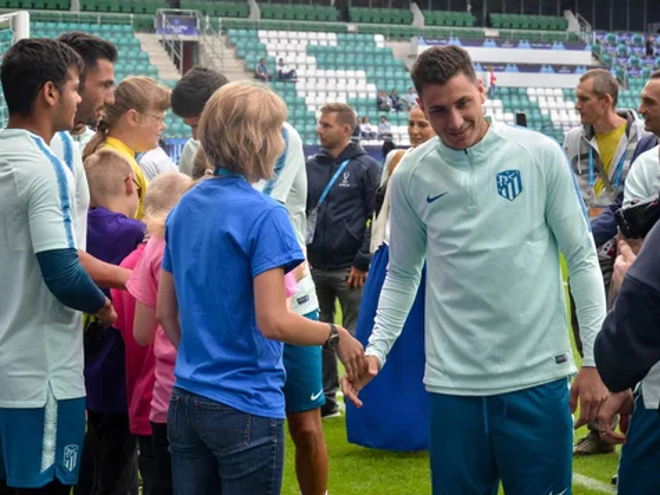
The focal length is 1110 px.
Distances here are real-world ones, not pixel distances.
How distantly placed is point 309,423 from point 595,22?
3859 centimetres

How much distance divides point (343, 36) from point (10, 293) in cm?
3033

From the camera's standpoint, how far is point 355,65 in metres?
31.5

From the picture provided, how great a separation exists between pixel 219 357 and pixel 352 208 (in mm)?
4369

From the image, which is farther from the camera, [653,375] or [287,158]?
[287,158]

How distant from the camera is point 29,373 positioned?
126 inches

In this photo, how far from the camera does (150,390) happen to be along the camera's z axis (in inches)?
150

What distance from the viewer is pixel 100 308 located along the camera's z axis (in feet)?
10.8

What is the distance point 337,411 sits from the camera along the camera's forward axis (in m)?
7.16

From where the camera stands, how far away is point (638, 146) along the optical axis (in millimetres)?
5658

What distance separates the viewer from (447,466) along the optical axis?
3.18 m

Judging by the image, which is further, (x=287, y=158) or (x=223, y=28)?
(x=223, y=28)

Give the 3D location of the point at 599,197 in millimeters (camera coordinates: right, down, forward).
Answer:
(1455, -269, 5922)

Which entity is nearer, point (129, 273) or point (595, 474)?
point (129, 273)

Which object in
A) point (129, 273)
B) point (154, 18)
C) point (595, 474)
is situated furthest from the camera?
point (154, 18)

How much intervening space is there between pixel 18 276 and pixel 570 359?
63.5 inches

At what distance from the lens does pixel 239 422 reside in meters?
2.83

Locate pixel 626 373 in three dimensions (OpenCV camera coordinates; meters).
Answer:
(0.64, 0.27, 2.36)

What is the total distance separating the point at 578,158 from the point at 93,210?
3.12 m

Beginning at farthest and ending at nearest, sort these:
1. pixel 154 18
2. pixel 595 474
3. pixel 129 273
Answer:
1. pixel 154 18
2. pixel 595 474
3. pixel 129 273

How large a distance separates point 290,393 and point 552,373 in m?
1.25

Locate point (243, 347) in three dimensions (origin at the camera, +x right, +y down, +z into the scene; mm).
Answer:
(-224, 258, 2869)

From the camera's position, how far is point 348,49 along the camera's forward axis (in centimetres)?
3208
